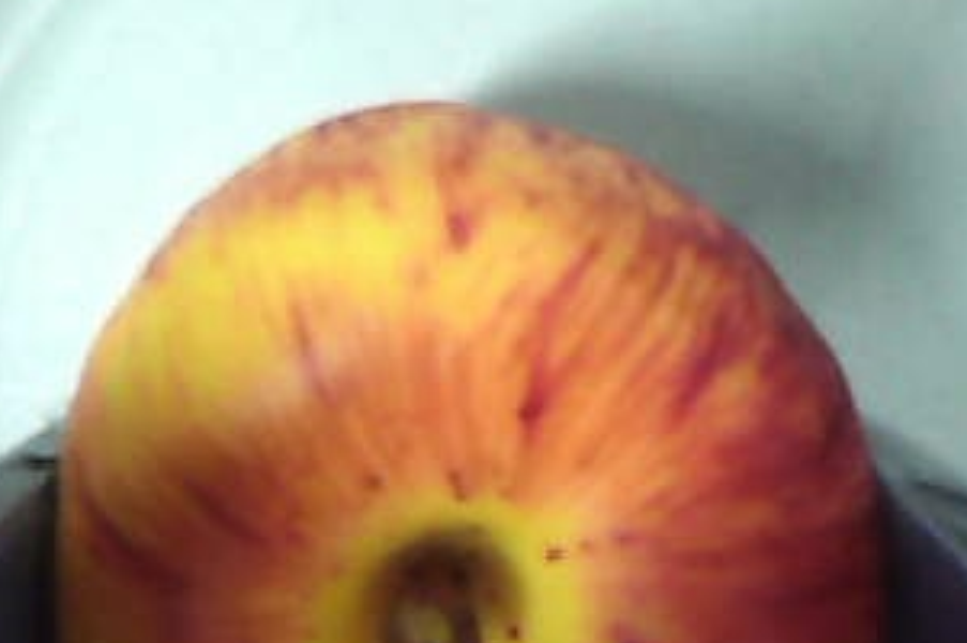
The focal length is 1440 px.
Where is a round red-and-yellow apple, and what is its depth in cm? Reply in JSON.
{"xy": [473, 480], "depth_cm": 9.7}
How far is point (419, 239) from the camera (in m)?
0.099
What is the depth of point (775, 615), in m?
0.100
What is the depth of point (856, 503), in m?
0.106
